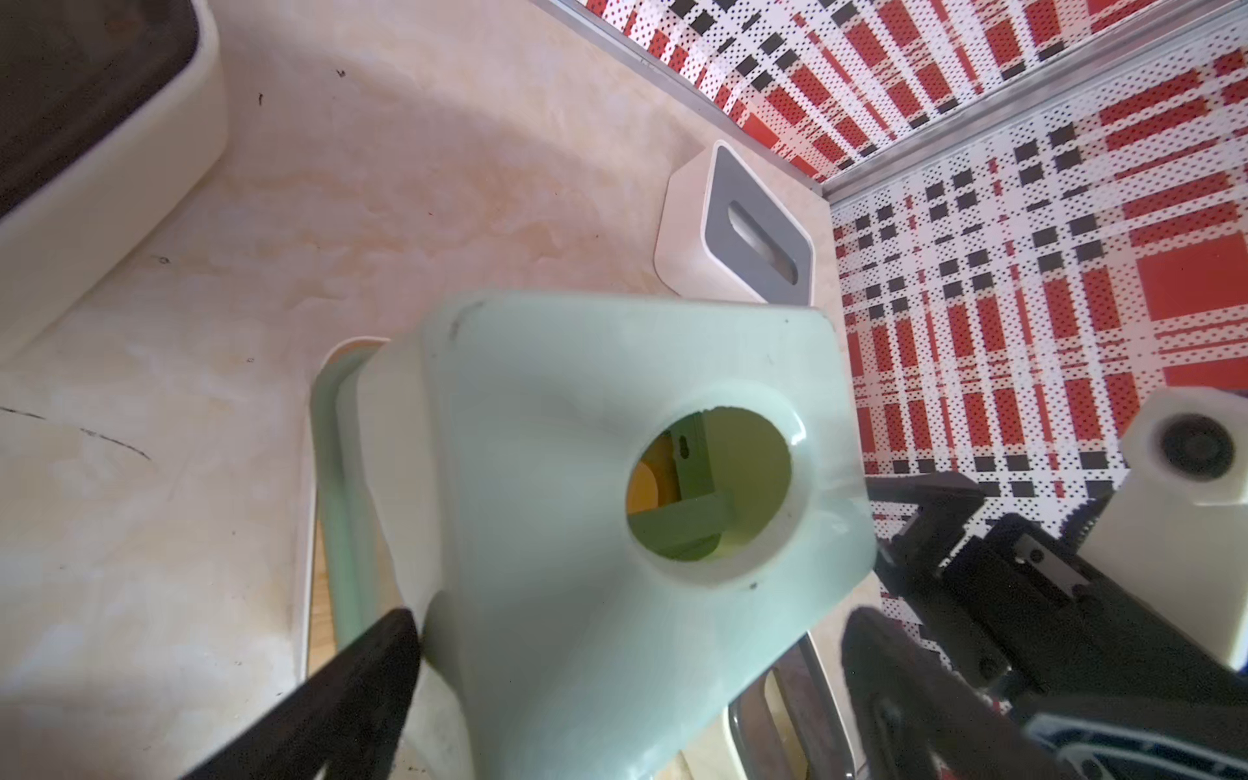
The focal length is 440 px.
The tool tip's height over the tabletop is 20 cm.
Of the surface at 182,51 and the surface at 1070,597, the surface at 182,51 is lower.
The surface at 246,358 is 0 cm above the tabletop.
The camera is 28 cm above the tabletop.
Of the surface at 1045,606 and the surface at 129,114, the surface at 1045,606 is higher.
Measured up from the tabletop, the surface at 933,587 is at 19 cm.
